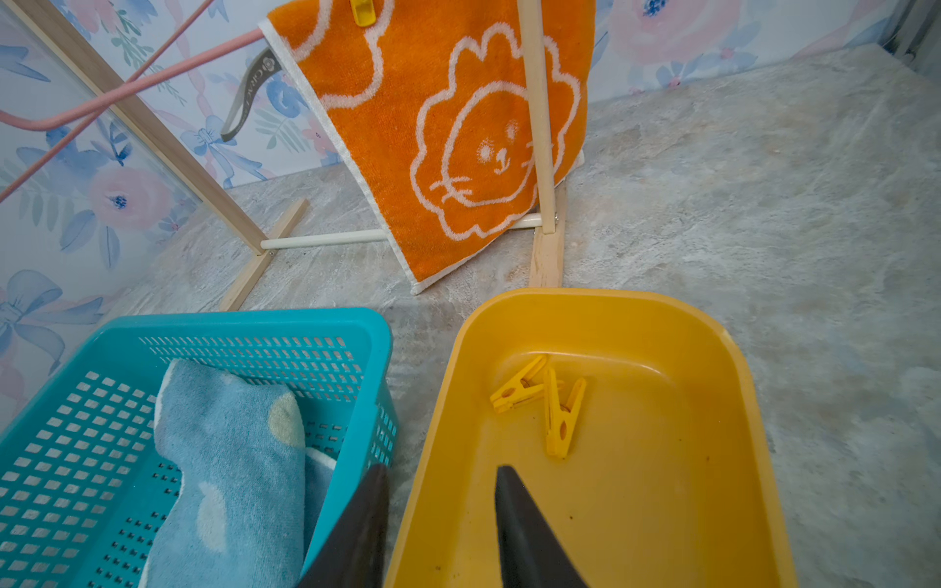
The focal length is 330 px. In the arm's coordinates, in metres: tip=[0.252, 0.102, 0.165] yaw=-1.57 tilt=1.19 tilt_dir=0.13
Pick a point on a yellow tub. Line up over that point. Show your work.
Yellow tub: pixel (713, 407)
Where the gripper would land: (528, 545)
Error right in the picture ≈ 0.121 m
Error up in the picture ≈ 0.056 m
Picture right, in the arm's axes = (cos(yaw), sin(yaw)) = (cos(-1.57), sin(-1.57)) = (0.001, -1.000)
Picture up, in the arm's axes = (-sin(yaw), cos(yaw)) = (1.000, 0.001)
Move = error right × picture right + error up × picture up = 0.121 × (0.001, -1.000) + 0.056 × (1.000, 0.001) = (0.056, -0.121) m
New position = tip + move = (0.252, 0.102) + (0.056, -0.121) = (0.308, -0.019) m
Distance to move = √(0.056² + (-0.121)²) = 0.133 m
Lined up before the move (within 0.02 m)? 0.133 ≥ 0.02, so no
